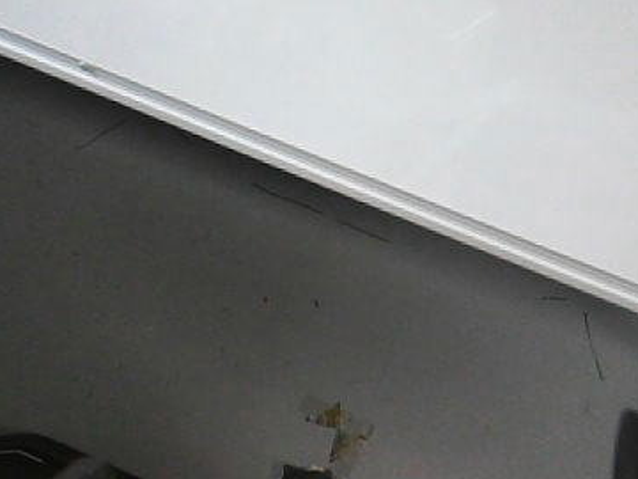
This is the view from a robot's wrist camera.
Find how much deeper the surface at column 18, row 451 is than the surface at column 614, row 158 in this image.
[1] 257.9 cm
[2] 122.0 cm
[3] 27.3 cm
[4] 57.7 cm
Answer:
[4]
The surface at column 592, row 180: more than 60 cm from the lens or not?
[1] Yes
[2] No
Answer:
[2]
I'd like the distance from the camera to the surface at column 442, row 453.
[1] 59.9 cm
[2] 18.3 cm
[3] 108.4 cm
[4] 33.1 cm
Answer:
[3]
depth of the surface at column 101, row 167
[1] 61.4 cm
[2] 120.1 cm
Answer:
[2]
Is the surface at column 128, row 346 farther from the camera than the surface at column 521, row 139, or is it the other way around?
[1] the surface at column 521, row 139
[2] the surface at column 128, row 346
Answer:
[2]
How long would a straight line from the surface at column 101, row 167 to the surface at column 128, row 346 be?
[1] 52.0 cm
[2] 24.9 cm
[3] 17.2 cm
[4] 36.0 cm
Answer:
[2]
